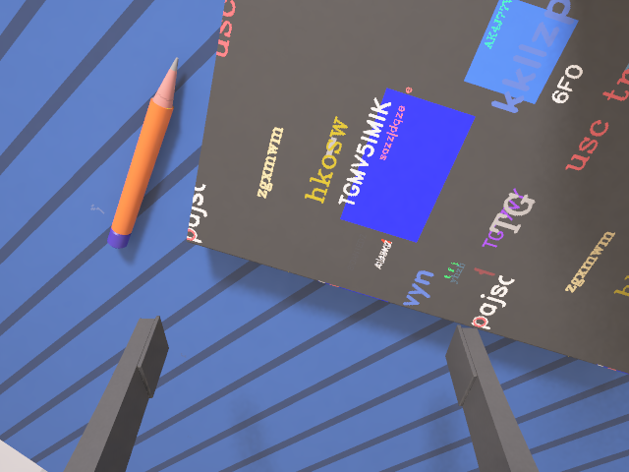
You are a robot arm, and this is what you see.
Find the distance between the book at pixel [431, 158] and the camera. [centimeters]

14.2 cm

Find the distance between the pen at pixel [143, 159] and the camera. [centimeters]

16.4 cm

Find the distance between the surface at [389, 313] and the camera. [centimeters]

19.6 cm

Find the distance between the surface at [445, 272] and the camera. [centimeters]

16.2 cm

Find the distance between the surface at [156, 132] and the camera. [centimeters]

15.9 cm

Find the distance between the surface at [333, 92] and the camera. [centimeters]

13.6 cm

